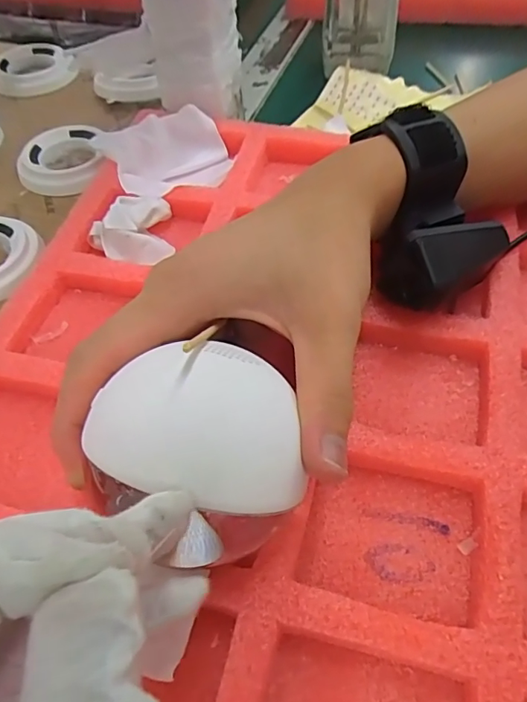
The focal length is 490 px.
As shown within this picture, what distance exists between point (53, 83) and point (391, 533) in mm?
445

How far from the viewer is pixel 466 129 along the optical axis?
0.24 meters

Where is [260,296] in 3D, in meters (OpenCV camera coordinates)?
(-0.001, -0.019, 0.177)

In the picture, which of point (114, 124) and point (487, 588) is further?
point (114, 124)

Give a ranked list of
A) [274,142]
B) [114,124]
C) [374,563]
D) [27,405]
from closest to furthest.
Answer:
[374,563], [27,405], [274,142], [114,124]

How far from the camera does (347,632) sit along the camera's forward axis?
0.512 feet

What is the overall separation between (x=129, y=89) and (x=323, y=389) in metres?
0.35

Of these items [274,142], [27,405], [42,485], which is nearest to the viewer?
[42,485]

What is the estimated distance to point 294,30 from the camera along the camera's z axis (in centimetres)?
50.7

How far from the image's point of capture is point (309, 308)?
0.579 ft

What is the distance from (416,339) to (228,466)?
13.3 cm

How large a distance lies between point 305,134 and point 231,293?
0.662ft

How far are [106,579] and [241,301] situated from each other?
0.11 meters

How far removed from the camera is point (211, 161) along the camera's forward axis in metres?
0.34

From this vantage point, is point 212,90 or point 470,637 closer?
point 470,637

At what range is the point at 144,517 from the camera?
0.12 metres

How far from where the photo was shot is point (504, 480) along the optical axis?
18.3cm

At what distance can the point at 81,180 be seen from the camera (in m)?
0.35

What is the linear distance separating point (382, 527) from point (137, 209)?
215 mm

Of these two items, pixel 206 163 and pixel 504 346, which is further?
pixel 206 163

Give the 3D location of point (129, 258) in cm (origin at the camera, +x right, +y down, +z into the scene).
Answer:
(-7.4, -5.0, 28.5)

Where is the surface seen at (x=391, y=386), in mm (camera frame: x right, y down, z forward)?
(61, 18, 232)

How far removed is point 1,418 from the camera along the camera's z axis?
23.2 cm
